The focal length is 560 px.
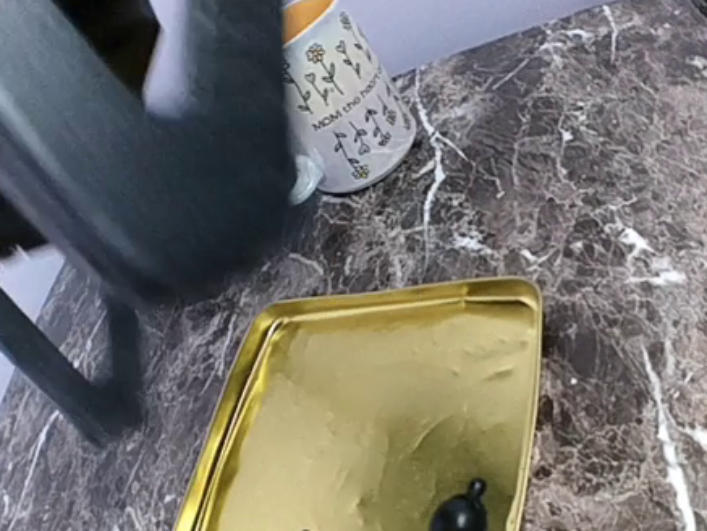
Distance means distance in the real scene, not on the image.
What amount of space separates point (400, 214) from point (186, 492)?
207 millimetres

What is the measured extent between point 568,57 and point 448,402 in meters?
0.272

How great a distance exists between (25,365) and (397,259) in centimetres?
23.3

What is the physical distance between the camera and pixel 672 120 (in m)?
0.278

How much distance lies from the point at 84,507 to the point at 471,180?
1.100 feet

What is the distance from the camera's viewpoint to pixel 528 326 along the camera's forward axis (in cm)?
24.2

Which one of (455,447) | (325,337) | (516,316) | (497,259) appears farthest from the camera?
(325,337)

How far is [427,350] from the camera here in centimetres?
26.3

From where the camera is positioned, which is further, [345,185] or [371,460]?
[345,185]

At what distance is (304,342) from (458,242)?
0.103m

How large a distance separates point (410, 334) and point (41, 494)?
32.0cm

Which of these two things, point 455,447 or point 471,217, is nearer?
point 455,447

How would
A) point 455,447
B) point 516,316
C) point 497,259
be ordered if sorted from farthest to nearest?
1. point 497,259
2. point 516,316
3. point 455,447

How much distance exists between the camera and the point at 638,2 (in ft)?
1.210

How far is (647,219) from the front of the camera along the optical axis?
246 mm

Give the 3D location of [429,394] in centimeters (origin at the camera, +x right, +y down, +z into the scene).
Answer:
(3.5, 5.9, 24.8)

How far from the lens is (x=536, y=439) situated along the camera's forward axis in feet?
0.687

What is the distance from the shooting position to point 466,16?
19.29 inches

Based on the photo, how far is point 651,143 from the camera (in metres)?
0.275

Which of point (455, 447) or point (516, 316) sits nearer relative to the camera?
point (455, 447)

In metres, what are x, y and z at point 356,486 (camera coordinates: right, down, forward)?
(0.001, 0.099, 0.236)

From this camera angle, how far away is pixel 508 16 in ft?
1.582

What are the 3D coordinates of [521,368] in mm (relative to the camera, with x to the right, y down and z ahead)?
(73, 44, 231)
